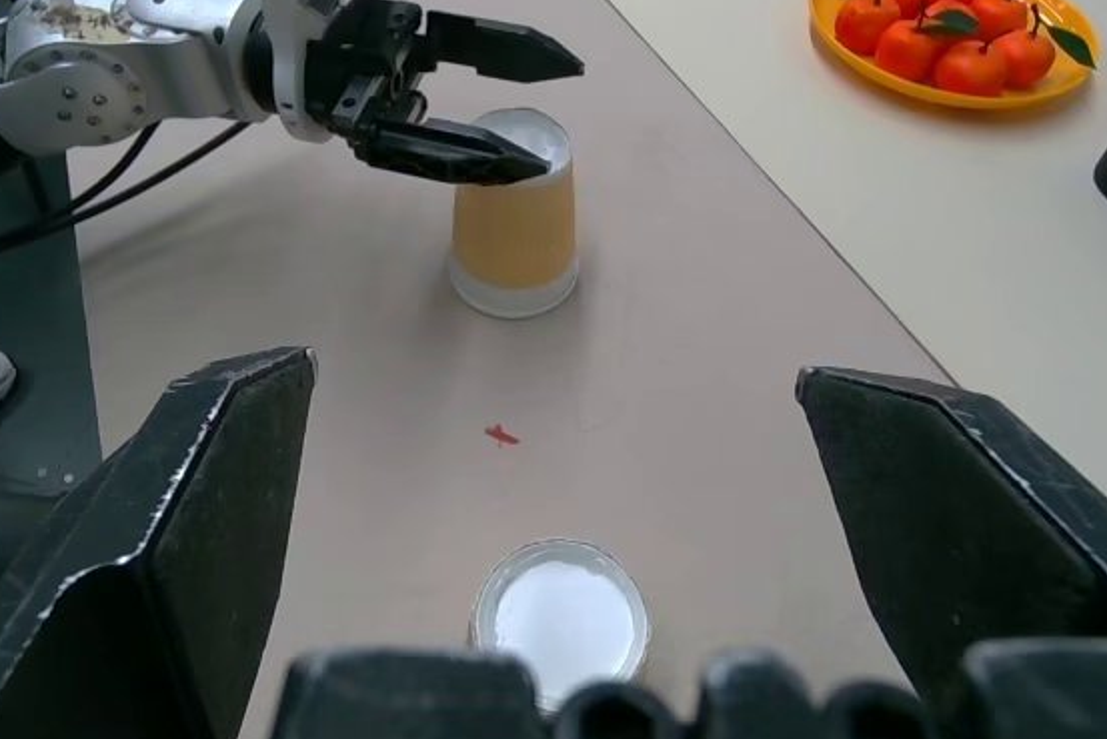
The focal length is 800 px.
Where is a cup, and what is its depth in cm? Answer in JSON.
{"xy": [511, 267], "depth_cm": 38.2}
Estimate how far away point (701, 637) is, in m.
0.302
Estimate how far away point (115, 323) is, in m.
0.389
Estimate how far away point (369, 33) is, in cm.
32.9
